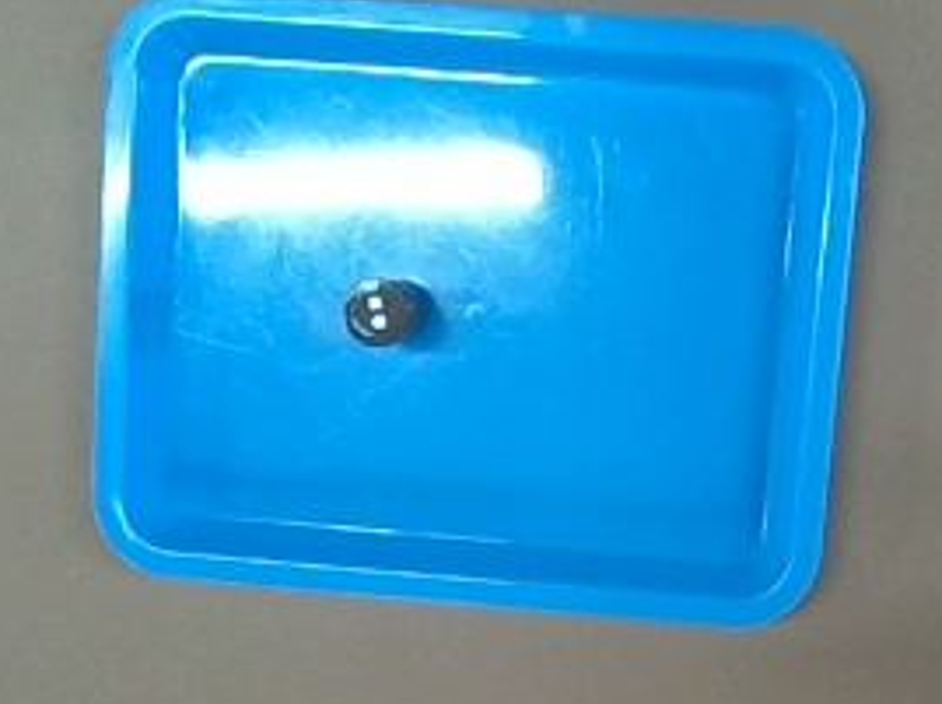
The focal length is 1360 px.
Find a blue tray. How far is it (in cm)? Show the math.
Position in the image: (604, 201)
Opposite edges: (98, 281), (842, 331)
Apparent size = sqrt((842 - 98)**2 + (331 - 281)**2) = 746 px
Physical size ~ 33.4 cm
Depth = focal length * physical size / apparent size = 1360 * 33.4 / 746 = 60.9 cm
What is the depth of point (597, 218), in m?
0.623
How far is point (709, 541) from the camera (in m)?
0.639
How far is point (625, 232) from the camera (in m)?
0.623
